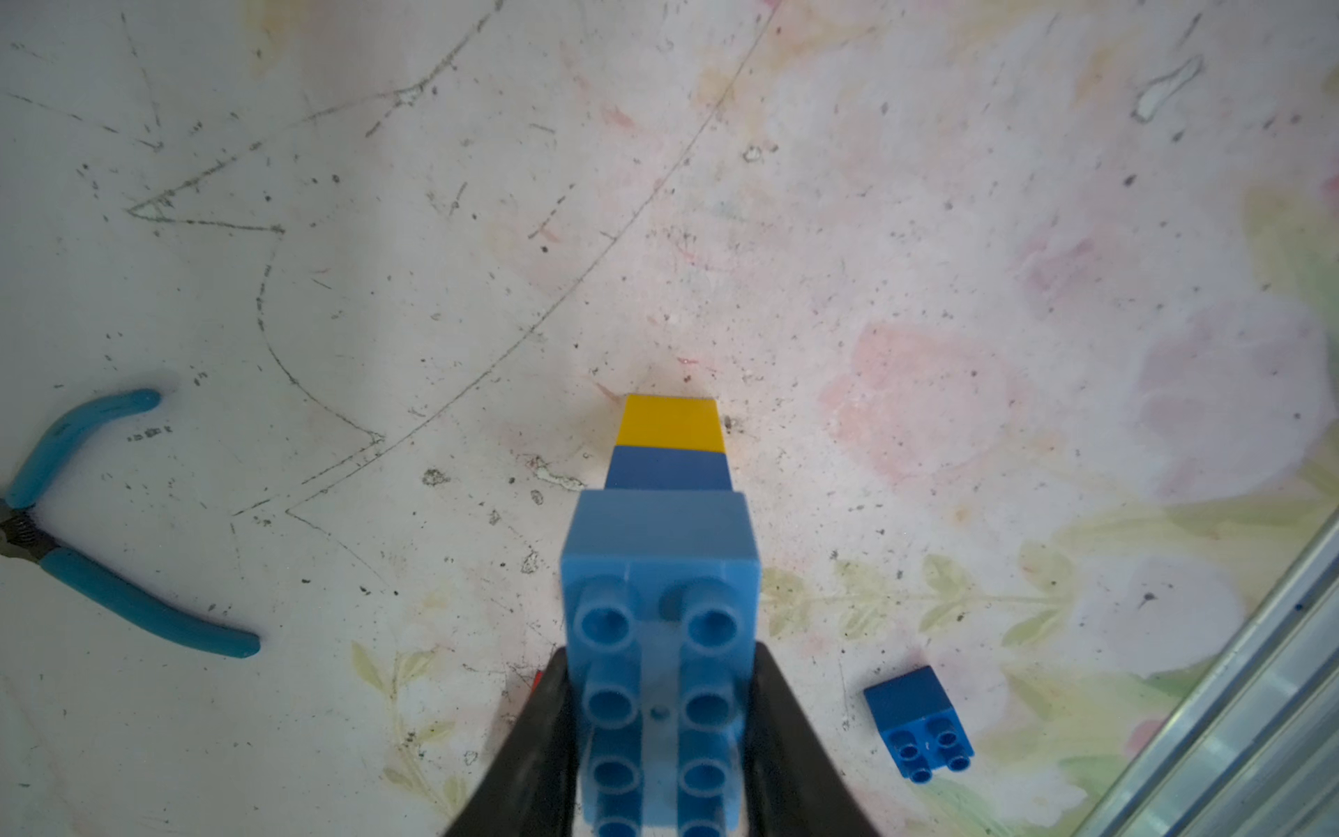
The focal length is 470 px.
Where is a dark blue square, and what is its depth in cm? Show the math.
Location: (918, 720)
Endpoints: (885, 744), (954, 710)
Apparent size = sqrt((954 - 885)^2 + (744 - 710)^2) = 77 px
Actual size ≈ 3.1 cm
Distance from the camera = focal length * actual size / apparent size = 470 * 3.1 / 77 = 18.9 cm
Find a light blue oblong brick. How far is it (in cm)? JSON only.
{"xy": [660, 552], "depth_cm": 7.4}
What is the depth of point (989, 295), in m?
0.152
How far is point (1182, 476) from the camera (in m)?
0.172
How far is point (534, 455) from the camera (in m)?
0.178
